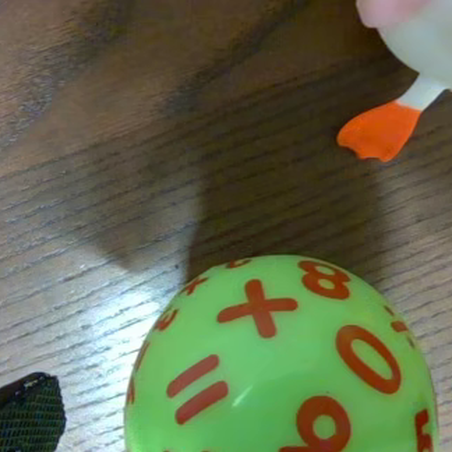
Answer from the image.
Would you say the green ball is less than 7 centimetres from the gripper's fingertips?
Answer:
yep
